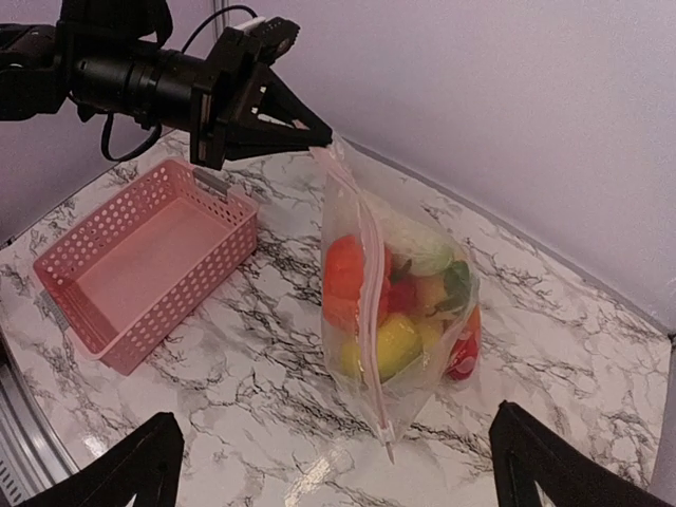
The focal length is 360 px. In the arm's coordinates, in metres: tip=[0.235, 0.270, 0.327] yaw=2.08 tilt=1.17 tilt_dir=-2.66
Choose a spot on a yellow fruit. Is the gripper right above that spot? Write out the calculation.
Yellow fruit: at (399, 343)
Going straight down, the gripper lands at: (312, 487)
Offset right in the image ≈ 0.066 m
Offset up in the image ≈ 0.104 m
Image right, in the arm's axes = (cos(yaw), sin(yaw)) = (cos(2.08), sin(2.08)) = (-0.487, 0.873)
Image up, in the arm's axes = (-sin(yaw), cos(yaw)) = (-0.873, -0.487)
Move = offset right × image right + offset up × image up = 0.066 × (-0.487, 0.873) + 0.104 × (-0.873, -0.487) = (-0.123, 0.007) m
New position = tip + move = (0.235, 0.270) + (-0.123, 0.007) = (0.112, 0.277) m
Distance to move = √((-0.123)² + 0.007²) = 0.123 m
Lined up (within 0.02 m)? 0.123 ≥ 0.02, so no
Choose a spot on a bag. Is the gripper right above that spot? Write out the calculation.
Bag: at (399, 284)
Going straight down, the gripper lands at: (312, 487)
Offset right in the image ≈ 0.065 m
Offset up in the image ≈ 0.145 m
Image right, in the arm's axes = (cos(yaw), sin(yaw)) = (cos(2.08), sin(2.08)) = (-0.487, 0.873)
Image up, in the arm's axes = (-sin(yaw), cos(yaw)) = (-0.873, -0.487)
Move = offset right × image right + offset up × image up = 0.065 × (-0.487, 0.873) + 0.145 × (-0.873, -0.487) = (-0.158, -0.014) m
New position = tip + move = (0.235, 0.270) + (-0.158, -0.014) = (0.077, 0.256) m
Distance to move = √((-0.158)² + (-0.014)²) = 0.159 m
Lined up (within 0.02 m)? 0.159 ≥ 0.02, so no
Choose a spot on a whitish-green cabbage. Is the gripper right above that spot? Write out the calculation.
Whitish-green cabbage: at (412, 242)
Going straight down, the gripper lands at: (312, 487)
Offset right in the image ≈ 0.071 m
Offset up in the image ≈ 0.166 m
Image right, in the arm's axes = (cos(yaw), sin(yaw)) = (cos(2.08), sin(2.08)) = (-0.487, 0.873)
Image up, in the arm's axes = (-sin(yaw), cos(yaw)) = (-0.873, -0.487)
Move = offset right × image right + offset up × image up = 0.071 × (-0.487, 0.873) + 0.166 × (-0.873, -0.487) = (-0.179, -0.019) m
New position = tip + move = (0.235, 0.270) + (-0.179, -0.019) = (0.056, 0.251) m
Distance to move = √((-0.179)² + (-0.019)²) = 0.180 m
Lined up (within 0.02 m)? 0.180 ≥ 0.02, so no
